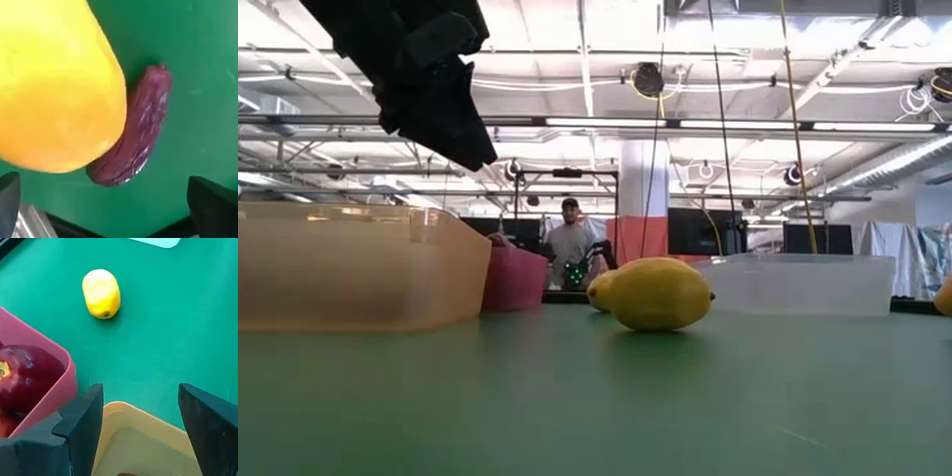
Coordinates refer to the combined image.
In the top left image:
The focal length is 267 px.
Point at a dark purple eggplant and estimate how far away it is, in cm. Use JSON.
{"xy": [135, 129], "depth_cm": 10.5}
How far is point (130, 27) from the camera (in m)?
0.096
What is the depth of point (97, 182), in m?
0.120
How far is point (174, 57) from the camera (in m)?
0.104
